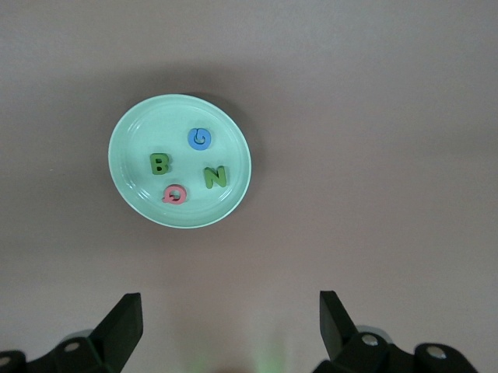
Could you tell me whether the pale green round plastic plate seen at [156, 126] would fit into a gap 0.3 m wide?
Yes

